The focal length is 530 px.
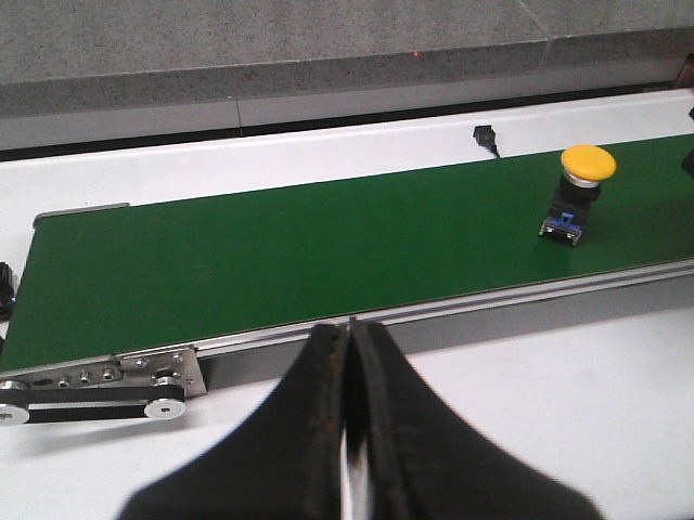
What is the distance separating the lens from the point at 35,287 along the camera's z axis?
40.1cm

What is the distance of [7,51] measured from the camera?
1.923 feet

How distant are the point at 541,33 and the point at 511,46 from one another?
0.156 feet

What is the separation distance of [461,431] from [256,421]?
0.094 feet

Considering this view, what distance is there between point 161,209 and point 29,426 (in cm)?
19.1

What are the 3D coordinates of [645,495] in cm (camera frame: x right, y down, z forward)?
(20.6, 18.0, 37.1)

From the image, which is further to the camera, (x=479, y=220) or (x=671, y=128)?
(x=671, y=128)

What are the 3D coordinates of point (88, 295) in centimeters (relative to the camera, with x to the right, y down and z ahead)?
(-19.2, 4.4, 39.7)

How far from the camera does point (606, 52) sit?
651mm

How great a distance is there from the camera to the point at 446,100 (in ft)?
2.20

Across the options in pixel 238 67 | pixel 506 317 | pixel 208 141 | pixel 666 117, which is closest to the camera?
pixel 506 317

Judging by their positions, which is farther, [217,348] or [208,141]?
[208,141]

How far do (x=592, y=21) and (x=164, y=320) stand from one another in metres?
0.60

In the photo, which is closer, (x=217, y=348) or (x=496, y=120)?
(x=217, y=348)

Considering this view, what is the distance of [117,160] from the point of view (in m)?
0.61

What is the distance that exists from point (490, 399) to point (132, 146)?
1.582ft

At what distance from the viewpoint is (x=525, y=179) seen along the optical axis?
1.613 ft

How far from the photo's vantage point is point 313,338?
0.358 ft

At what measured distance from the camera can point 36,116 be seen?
0.58 meters

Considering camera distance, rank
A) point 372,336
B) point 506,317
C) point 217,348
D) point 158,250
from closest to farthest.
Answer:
point 372,336, point 217,348, point 158,250, point 506,317

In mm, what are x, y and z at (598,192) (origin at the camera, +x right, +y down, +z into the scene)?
(187, -33, 401)

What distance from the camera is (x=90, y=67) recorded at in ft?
1.85

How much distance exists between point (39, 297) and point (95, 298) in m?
0.04
